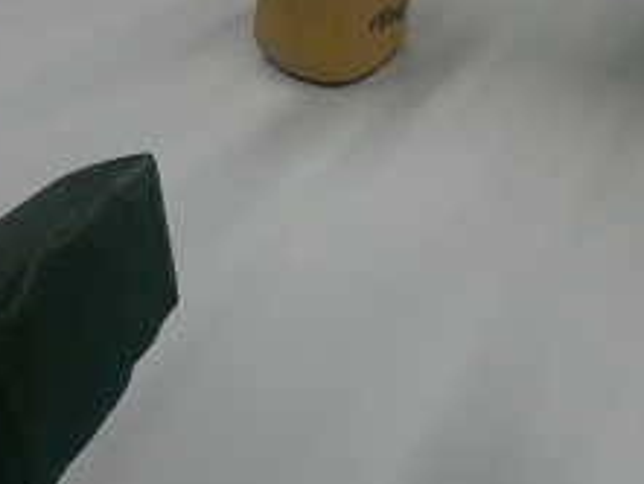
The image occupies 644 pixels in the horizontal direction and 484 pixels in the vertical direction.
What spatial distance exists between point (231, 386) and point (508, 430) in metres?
0.09

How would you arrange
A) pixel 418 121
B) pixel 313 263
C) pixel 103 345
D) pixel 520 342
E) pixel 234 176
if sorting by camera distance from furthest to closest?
pixel 418 121
pixel 234 176
pixel 313 263
pixel 520 342
pixel 103 345

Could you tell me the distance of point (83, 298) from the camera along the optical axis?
0.233 feet

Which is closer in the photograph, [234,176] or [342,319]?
[342,319]

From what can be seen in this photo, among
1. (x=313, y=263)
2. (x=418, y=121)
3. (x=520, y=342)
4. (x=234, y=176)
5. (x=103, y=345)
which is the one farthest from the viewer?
(x=418, y=121)

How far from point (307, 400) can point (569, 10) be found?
323 mm

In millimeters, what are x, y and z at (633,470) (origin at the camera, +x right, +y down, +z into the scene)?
(95, 71, 185)

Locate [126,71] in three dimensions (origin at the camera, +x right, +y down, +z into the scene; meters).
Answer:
(-0.096, -0.086, 0.334)

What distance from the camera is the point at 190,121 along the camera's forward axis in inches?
12.03

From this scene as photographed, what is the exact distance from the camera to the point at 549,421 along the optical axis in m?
0.20

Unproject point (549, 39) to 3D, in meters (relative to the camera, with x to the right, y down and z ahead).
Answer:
(0.139, -0.125, 0.365)

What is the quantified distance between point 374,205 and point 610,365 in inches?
4.43

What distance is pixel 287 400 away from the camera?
0.21 metres

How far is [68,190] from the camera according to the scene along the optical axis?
0.08 m

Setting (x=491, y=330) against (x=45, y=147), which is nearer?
(x=491, y=330)

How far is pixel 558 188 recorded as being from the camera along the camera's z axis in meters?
0.27

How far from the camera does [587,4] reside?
0.40 meters

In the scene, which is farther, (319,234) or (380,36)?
(380,36)

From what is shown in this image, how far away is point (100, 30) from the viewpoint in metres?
0.36

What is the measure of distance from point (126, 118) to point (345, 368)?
166 millimetres

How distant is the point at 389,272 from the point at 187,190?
3.61 inches

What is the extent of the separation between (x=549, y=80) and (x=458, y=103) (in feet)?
0.20

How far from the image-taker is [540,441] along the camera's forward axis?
193mm
